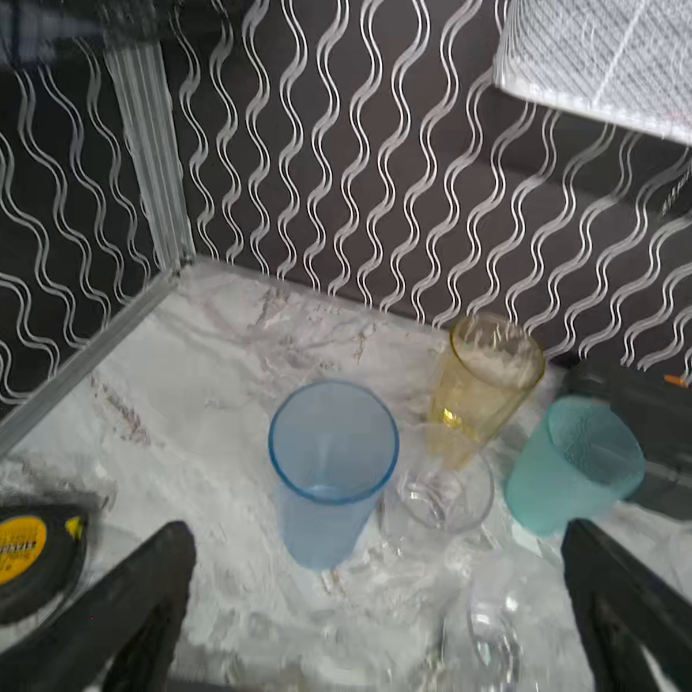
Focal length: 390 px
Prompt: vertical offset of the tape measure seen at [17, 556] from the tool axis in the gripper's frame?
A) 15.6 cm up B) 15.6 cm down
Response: B

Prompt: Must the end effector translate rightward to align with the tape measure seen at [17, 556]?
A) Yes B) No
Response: B

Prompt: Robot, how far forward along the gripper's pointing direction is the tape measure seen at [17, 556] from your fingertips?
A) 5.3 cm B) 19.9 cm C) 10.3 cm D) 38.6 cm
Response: C

